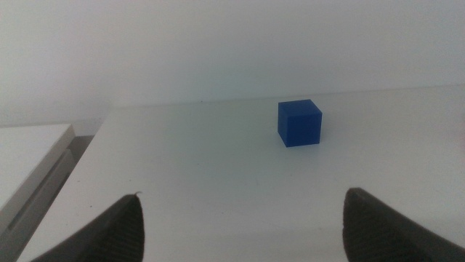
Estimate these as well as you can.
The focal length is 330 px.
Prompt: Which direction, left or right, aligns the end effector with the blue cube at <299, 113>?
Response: right

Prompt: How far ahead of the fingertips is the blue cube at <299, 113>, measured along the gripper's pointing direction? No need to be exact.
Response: approximately 0.33 metres

